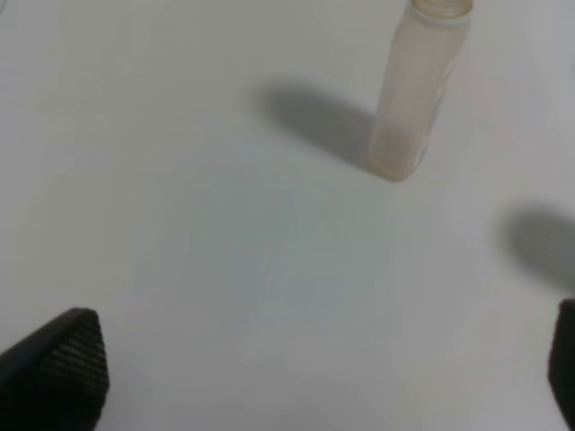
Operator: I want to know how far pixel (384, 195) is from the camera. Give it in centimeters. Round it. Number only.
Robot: 46
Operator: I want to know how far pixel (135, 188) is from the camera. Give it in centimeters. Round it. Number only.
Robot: 44
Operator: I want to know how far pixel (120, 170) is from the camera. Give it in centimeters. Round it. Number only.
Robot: 45
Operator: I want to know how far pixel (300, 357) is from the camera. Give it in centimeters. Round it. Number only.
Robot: 37
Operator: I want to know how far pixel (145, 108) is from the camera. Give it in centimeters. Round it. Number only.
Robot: 50
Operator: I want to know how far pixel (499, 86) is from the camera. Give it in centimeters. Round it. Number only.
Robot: 56
